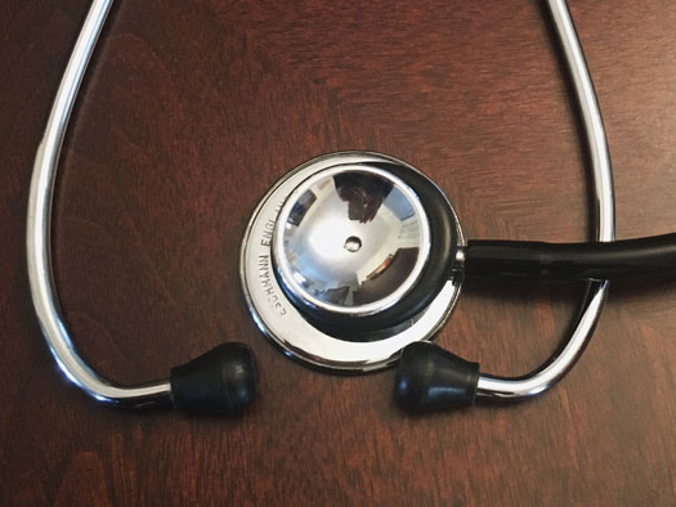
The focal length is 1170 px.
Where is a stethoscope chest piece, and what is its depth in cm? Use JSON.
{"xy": [352, 260], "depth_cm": 23.2}
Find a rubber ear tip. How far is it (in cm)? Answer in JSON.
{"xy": [216, 381], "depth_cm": 22.9}
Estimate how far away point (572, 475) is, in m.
0.241
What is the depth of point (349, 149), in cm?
25.7
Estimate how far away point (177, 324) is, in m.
0.243
